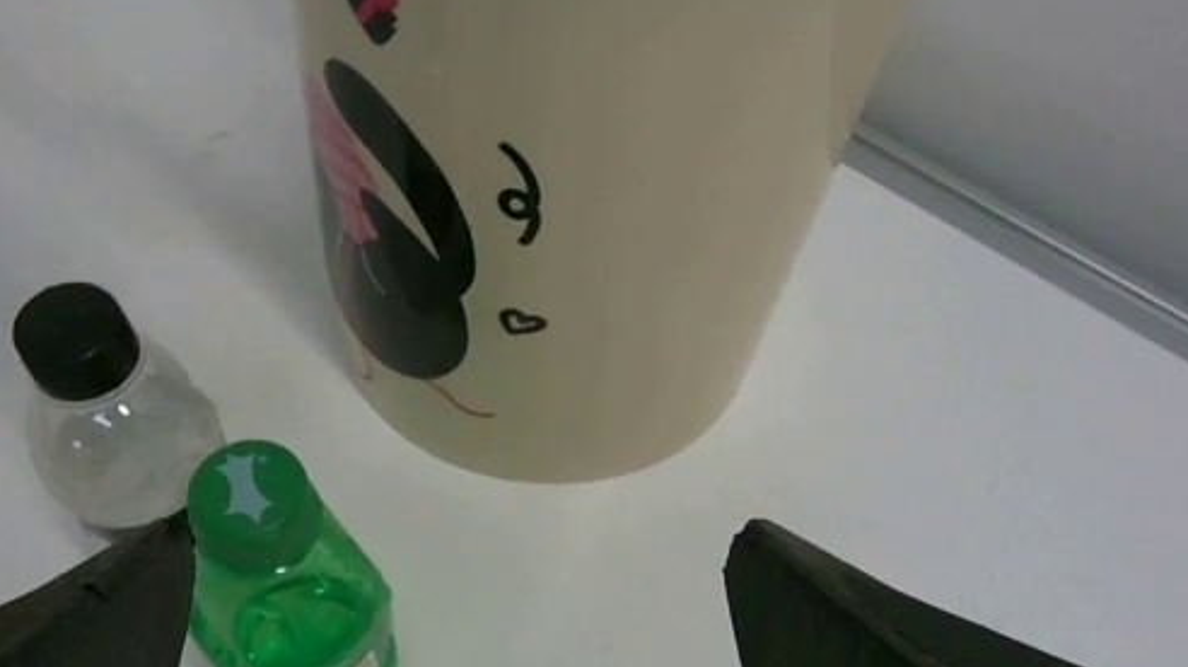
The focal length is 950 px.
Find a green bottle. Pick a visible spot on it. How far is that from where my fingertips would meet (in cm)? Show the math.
Where the fingertips would meet: pixel (458, 548), depth ≈ 14.9 cm
Green bottle: pixel (290, 605), depth ≈ 24.6 cm
Forward = object depth − fingertip depth = 24.6 − 14.9 = 9.7 cm
Right of the fingertips ≈ -4.5 cm
Down from the fingertips ≈ 2.9 cm
Distance = √(forward² + right² + down²) = √(9.7² + (-4.5)² + 2.9²) = 11.1 cm
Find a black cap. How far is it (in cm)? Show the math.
Pixel: (76, 339)
Edges: (45, 290), (106, 391)
Span in the image = √((106 − 45)² + (391 − 290)²) = 118 px
Real span ≈ 3.2 cm
Depth = focal length × real span ÷ span in the image = 950 × 3.2 ÷ 118 = 25.8 cm
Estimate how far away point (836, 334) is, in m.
0.450
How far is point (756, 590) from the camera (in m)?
0.135
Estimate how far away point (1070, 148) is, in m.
0.503
